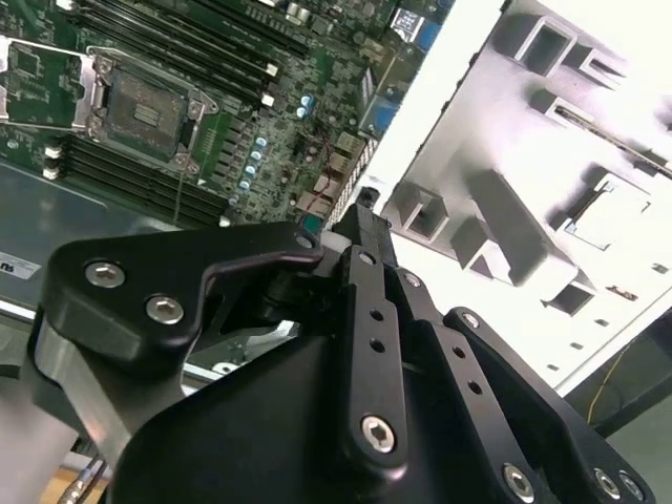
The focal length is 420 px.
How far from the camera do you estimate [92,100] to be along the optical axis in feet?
1.047

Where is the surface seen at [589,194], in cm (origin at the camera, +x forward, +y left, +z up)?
(36.3, -22.5, 4.9)

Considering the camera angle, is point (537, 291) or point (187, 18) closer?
point (537, 291)

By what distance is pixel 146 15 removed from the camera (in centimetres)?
29.3

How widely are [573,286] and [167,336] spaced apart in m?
0.421

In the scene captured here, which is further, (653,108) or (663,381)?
(663,381)

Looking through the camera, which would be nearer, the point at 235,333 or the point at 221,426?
the point at 221,426

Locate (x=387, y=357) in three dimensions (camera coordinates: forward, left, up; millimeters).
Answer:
(81, -10, -21)

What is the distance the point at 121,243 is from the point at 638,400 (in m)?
2.184

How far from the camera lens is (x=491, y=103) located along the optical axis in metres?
0.330

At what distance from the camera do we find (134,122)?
13.09 inches

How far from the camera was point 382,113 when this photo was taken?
0.212 metres

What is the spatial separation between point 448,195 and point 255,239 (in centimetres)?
30.1

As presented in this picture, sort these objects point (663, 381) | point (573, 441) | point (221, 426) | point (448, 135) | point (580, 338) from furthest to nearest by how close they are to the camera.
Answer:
point (663, 381) → point (580, 338) → point (448, 135) → point (573, 441) → point (221, 426)

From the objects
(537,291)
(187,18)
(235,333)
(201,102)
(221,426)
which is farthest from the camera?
(201,102)

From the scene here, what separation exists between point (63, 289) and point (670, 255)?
50.4 cm

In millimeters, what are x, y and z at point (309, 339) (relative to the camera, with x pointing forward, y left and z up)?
(88, 5, -19)

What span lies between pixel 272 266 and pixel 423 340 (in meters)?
0.040

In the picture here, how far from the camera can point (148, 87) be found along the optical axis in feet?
1.046

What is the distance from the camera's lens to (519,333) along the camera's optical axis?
0.464 metres

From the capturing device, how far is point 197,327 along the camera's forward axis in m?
0.071

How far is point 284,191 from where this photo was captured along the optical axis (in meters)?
0.364

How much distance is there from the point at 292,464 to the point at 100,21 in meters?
0.346
